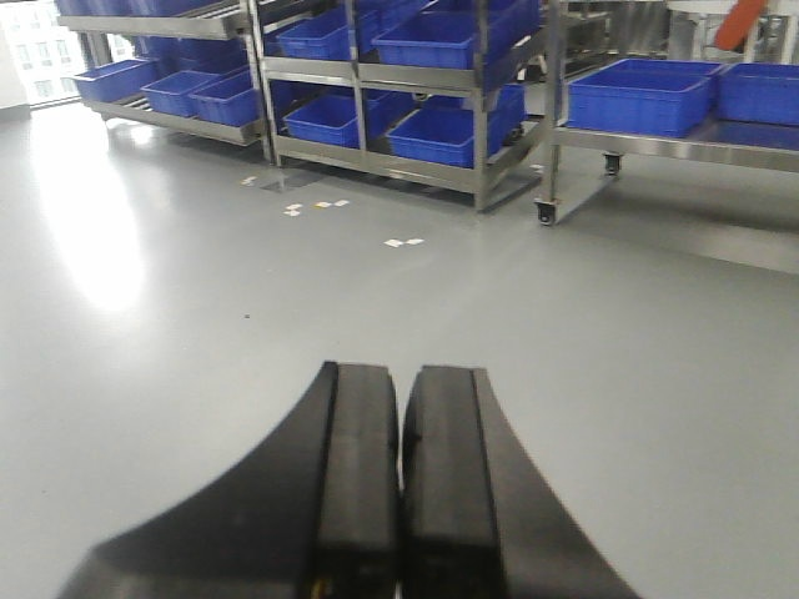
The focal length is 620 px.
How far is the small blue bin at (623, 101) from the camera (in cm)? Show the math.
Real size: about 48.1 cm
Endpoints: (570, 98), (709, 107)
Size in the image = sqrt((709 - 570)^2 + (107 - 98)^2) = 139 px
Distance = focal length * real size / size in the image = 620 * 48.1 / 139 = 214.5 cm
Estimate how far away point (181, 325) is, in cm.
189.6
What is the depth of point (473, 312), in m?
1.842
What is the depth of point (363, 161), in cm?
283.8
